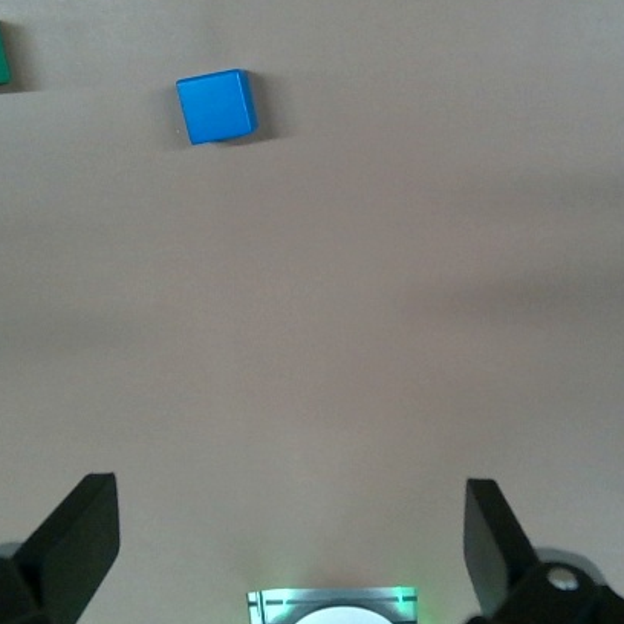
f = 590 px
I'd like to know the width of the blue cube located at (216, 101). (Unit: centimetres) Measured across, the blue cube located at (216, 101) comes to 5.4 centimeters.
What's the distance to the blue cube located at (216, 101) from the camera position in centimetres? Looking through the camera, the blue cube located at (216, 101) is about 45.3 centimeters away.
